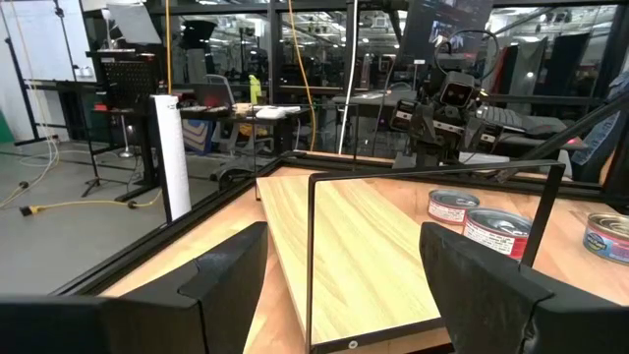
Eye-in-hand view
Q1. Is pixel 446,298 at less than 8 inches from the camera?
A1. Yes.

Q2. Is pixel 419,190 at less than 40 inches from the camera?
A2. Yes.

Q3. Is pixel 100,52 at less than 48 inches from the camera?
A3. No.

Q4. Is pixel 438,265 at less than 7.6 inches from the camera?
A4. Yes.

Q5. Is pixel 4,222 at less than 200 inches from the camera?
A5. Yes.

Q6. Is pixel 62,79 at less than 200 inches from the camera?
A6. Yes.

